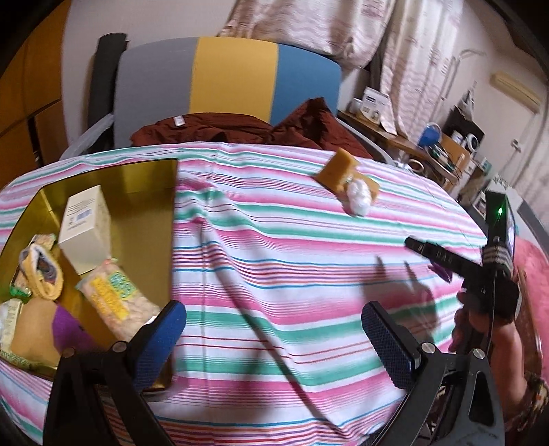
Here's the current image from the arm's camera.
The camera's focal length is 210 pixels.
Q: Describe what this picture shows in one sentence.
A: A gripper's black fingers reach over a table covered with a striped cloth, with an open bin of assorted items on the left, a chair behind the table, and a hand holding a black device on the right.
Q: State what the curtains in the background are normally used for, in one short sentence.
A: They are used to cover a window and block light.
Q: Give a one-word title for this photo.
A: Tabletop
Q: what depth is the striped tablecloth at (275, 261) at
Use centimeters.
A: 23.1
